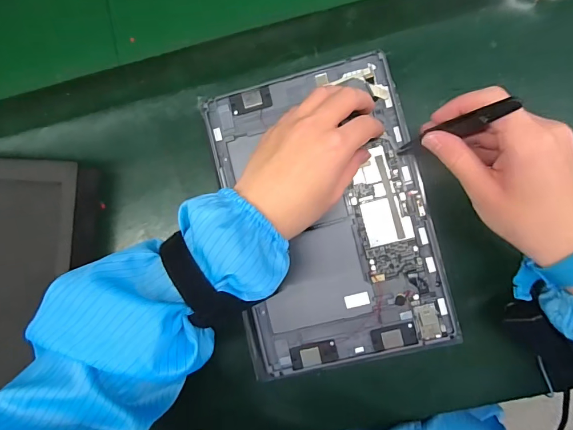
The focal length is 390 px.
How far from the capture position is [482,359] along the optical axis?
362mm

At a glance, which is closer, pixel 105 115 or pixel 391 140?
pixel 391 140

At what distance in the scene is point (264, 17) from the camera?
1.247 feet

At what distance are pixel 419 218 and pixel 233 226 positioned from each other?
17.2 cm

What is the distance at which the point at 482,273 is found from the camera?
1.185 feet

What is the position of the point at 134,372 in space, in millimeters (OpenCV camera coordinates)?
(-91, 94, 233)

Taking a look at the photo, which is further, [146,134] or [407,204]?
[146,134]

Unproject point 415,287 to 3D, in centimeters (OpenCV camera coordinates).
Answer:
(11.1, 6.2, 33.5)

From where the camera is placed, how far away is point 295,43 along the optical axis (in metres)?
0.373

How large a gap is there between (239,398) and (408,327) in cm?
18.2

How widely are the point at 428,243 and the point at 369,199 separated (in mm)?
63

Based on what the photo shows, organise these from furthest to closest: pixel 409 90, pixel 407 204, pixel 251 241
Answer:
pixel 409 90 > pixel 407 204 > pixel 251 241

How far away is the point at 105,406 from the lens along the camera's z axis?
0.239 metres

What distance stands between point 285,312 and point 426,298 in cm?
12.2

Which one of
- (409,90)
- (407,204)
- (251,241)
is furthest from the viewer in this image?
(409,90)

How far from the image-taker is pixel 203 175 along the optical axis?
383 mm

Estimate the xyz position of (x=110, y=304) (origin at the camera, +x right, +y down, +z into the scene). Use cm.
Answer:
(-10.9, 5.5, 24.2)

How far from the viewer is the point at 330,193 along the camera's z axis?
27.9 centimetres

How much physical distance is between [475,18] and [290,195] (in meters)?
0.259

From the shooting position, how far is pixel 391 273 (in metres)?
0.338

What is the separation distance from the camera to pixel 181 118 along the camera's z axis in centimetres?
38.2

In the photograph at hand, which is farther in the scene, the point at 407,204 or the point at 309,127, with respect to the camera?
the point at 407,204

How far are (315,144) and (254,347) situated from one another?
0.190 m
